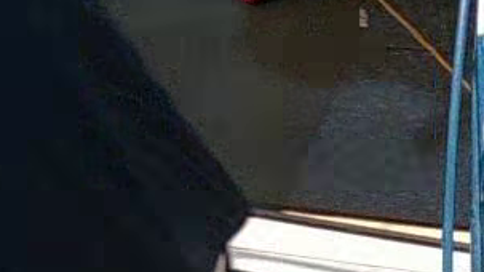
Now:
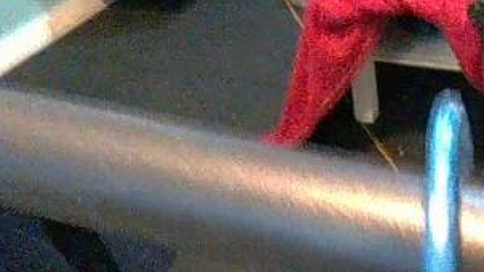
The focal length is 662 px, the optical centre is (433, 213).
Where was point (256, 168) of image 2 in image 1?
moved
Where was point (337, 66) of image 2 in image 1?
out of view
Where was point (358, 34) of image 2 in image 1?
out of view
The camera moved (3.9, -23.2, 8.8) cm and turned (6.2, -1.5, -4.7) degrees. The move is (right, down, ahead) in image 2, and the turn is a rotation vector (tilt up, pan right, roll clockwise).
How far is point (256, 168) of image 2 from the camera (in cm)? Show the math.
Match in image 1: it moved, so can't triangulate
Depth: about 8.4 cm
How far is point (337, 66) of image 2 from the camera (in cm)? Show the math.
Match in image 1: out of view, so can't triangulate
Depth: about 128.5 cm
